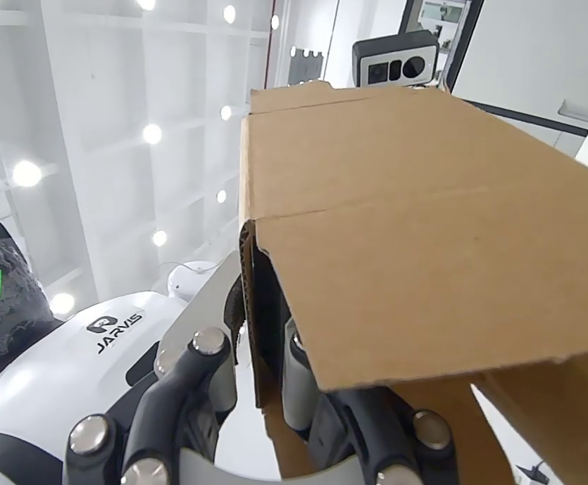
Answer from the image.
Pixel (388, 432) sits 6 cm from the camera.
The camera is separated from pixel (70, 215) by 416 cm.
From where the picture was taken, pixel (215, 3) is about 536 cm away.
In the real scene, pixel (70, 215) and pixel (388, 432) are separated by 503 cm, point to point.
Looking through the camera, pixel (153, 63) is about 460 cm away.
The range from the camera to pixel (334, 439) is 7 cm.
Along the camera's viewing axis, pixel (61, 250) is 431 cm out.
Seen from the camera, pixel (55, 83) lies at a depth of 352 cm.
